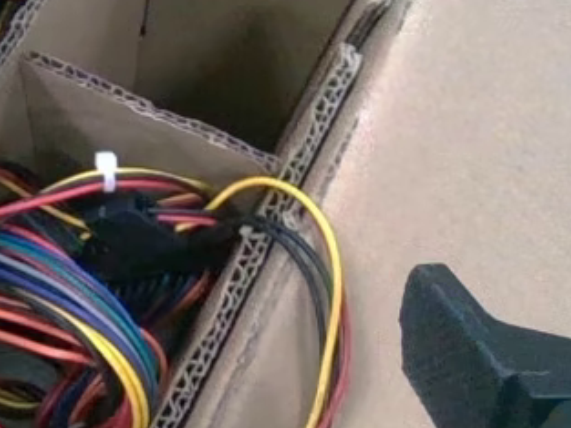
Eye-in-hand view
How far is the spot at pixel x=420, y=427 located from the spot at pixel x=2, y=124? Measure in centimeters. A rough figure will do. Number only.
14

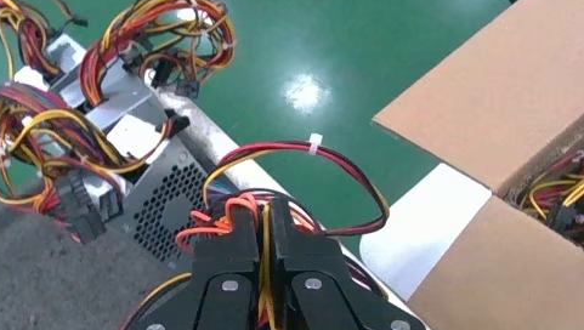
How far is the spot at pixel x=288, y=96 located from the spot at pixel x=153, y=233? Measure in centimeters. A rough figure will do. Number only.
149

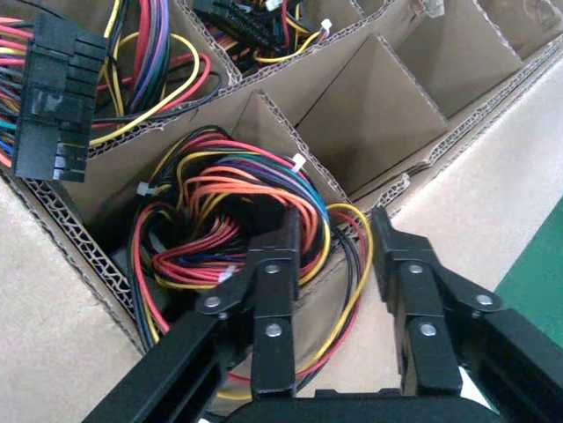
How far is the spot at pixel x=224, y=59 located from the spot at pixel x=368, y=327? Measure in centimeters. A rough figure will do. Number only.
14

